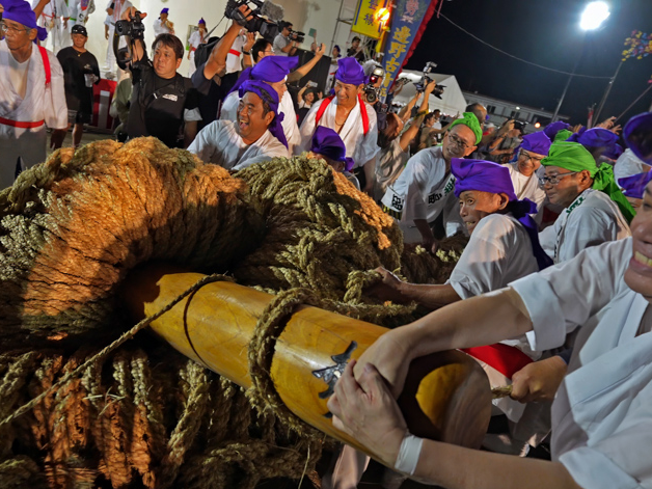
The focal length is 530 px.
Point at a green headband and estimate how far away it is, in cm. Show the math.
Location: (588, 164)
Endpoints: (553, 143), (634, 212)
Apparent span = √((634 − 553)² + (212 − 143)²) = 106 px
Actual span ≈ 43.3 cm
Depth = focal length × actual span ÷ apparent span = 530 × 43.3 ÷ 106 = 216.5 cm
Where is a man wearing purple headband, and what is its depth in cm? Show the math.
Location: (346, 119)
Endpoints: (337, 62), (368, 190)
Apparent span = √((368 − 337)² + (190 − 62)²) = 132 px
Actual span ≈ 77.6 cm
Depth = focal length × actual span ÷ apparent span = 530 × 77.6 ÷ 132 = 311.6 cm
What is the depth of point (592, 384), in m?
0.891
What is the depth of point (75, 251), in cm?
104.2
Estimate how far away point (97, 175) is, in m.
1.069
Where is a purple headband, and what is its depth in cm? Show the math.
Location: (499, 186)
Endpoints: (461, 158), (552, 264)
Apparent span = √((552 − 461)² + (264 − 158)²) = 140 px
Actual span ≈ 46.7 cm
Depth = focal length × actual span ÷ apparent span = 530 × 46.7 ÷ 140 = 176.8 cm
